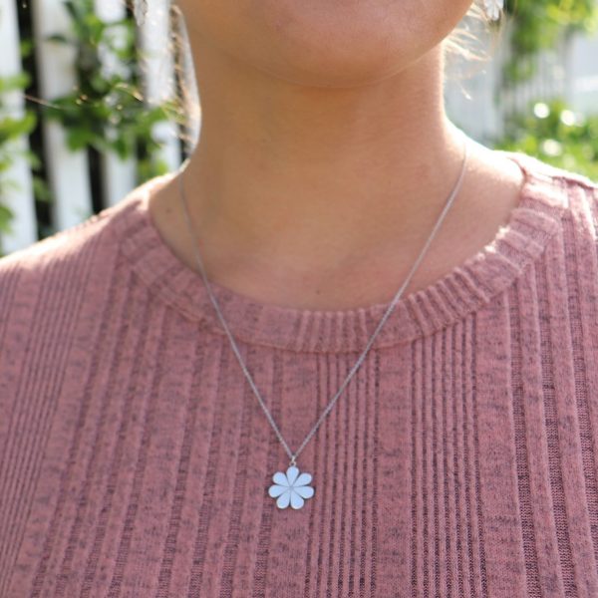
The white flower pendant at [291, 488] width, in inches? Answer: roughly 0.8 in
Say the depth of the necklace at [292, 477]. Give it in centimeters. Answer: Estimated at 70.8 cm.
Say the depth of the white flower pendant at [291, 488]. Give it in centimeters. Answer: Looks like 70.7 cm.
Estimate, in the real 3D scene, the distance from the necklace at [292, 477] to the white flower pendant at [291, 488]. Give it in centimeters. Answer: Looks like 0.5 cm.
